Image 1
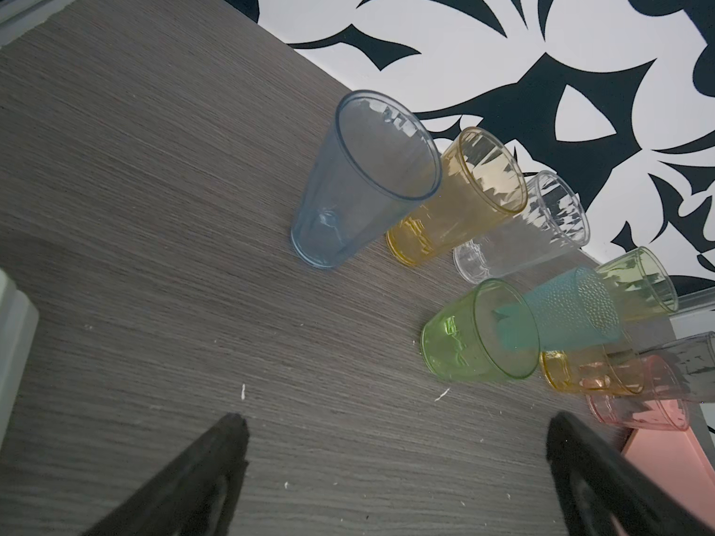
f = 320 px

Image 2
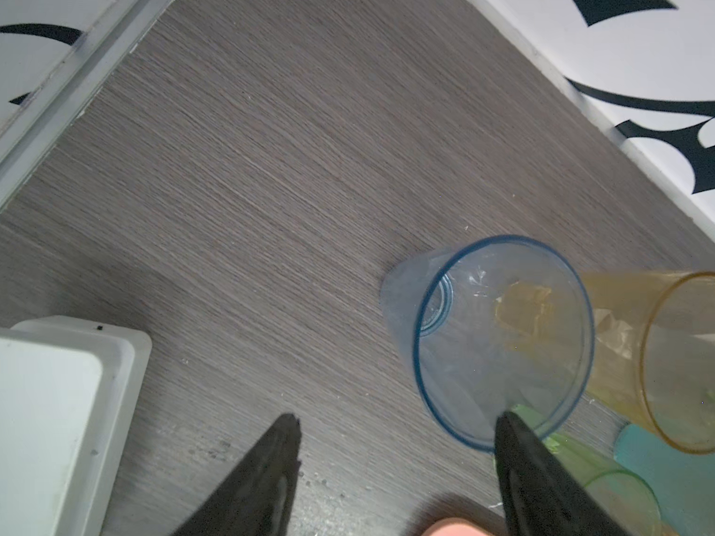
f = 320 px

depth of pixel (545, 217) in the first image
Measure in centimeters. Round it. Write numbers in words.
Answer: twenty-eight centimetres
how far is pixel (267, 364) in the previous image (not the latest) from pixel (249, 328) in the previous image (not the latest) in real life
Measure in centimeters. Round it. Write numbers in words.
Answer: three centimetres
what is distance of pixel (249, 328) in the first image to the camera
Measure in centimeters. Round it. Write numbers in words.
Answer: twenty-six centimetres
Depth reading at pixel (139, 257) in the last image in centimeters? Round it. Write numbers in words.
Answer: twenty-four centimetres
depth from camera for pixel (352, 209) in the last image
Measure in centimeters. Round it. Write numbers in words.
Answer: twenty-six centimetres
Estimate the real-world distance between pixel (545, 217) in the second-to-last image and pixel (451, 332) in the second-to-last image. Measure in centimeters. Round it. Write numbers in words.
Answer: fourteen centimetres
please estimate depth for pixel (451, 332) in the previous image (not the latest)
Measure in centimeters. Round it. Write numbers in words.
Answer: twenty-eight centimetres
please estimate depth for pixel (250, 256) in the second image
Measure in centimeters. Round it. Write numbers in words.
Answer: twenty-five centimetres
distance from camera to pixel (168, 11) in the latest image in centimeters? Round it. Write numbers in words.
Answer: twenty-four centimetres
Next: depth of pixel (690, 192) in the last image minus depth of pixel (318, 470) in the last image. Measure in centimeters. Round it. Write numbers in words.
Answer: five centimetres
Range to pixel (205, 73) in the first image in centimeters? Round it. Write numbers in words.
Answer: thirty-three centimetres
